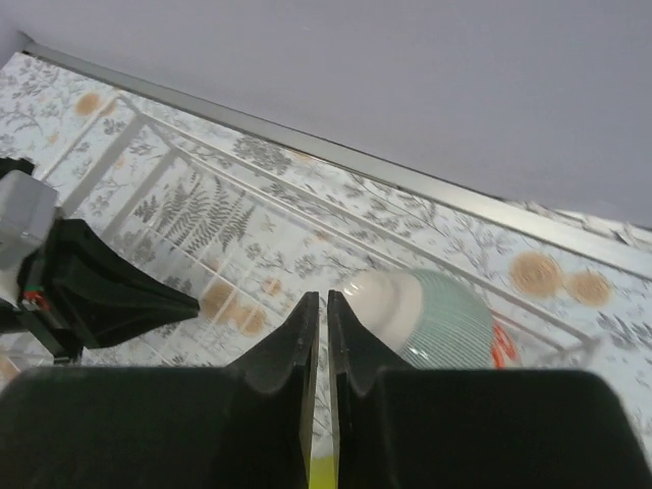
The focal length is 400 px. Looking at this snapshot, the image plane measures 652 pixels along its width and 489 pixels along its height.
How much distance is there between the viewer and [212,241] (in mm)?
427

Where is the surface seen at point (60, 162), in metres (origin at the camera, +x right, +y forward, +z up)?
(-0.361, 0.538, 0.117)

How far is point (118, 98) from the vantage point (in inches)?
21.72

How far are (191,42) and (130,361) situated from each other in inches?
13.31

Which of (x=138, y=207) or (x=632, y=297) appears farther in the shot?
(x=138, y=207)

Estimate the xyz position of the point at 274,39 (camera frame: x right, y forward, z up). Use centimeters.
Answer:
(-4.5, 34.7, 18.3)

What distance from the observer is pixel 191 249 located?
431 millimetres

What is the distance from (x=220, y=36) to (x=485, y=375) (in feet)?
1.403

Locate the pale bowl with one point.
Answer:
(443, 317)

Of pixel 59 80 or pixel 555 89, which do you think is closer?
pixel 555 89

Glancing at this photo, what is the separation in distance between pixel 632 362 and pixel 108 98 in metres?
0.666

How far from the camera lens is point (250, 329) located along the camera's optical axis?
38.1 cm

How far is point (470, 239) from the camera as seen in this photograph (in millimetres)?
357

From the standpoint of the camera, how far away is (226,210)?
0.437 meters

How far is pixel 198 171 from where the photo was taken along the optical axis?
468 mm

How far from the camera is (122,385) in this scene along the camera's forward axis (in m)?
0.033

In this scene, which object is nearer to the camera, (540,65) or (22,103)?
(540,65)

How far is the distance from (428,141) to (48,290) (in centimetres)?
31.8
